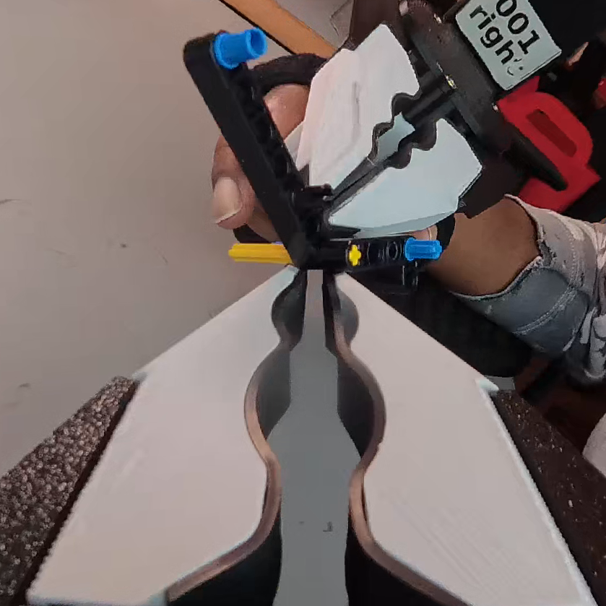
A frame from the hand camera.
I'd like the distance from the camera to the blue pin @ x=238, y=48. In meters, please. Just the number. 0.101
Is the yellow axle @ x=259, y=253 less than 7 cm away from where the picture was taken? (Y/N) N.
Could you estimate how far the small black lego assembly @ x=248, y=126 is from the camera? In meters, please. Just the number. 0.112
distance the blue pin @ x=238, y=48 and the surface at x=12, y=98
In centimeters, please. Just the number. 26.9
